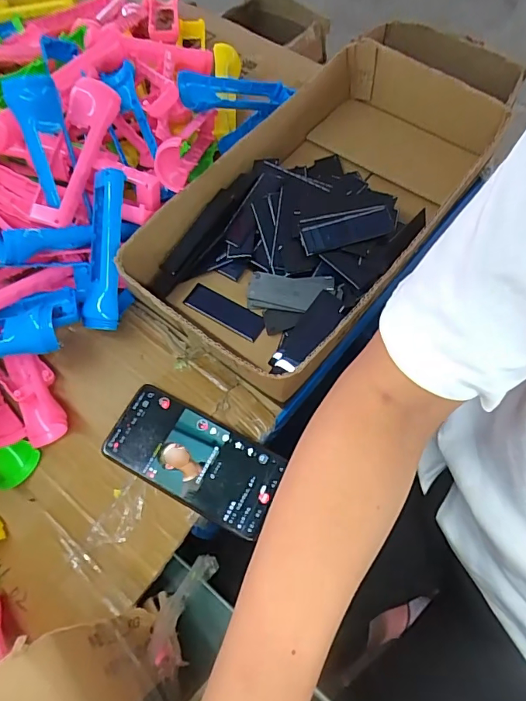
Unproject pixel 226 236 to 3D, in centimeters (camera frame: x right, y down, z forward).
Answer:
(-4.1, -12.6, 50.1)

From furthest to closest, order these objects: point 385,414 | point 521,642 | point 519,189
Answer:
point 521,642, point 385,414, point 519,189

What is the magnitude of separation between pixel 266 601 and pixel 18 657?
132mm

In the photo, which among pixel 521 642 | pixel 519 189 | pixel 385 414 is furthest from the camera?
pixel 521 642

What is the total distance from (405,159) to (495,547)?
1.569 feet

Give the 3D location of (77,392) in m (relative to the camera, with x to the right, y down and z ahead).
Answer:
(-0.191, 0.044, 0.469)

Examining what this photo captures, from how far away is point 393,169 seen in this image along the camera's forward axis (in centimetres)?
61.7

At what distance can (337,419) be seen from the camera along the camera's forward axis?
0.287m

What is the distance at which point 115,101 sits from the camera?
469 mm

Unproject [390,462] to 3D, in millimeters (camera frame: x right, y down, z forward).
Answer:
(80, 70, 283)

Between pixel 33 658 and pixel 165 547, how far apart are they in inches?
6.84

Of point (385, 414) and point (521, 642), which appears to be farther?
point (521, 642)

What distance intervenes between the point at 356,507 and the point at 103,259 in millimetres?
341

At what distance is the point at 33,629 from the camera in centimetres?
39.9

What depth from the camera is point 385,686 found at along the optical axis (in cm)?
48.7

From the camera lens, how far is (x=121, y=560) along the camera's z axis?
1.340 ft

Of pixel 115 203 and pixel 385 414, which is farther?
pixel 115 203

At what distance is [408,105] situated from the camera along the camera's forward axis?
22.87 inches

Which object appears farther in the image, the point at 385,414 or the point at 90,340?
the point at 90,340

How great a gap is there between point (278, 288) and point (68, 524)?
307 millimetres

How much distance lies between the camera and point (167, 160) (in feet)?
1.577

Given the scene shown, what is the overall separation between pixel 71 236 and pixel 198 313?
149mm

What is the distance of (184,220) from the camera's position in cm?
49.7
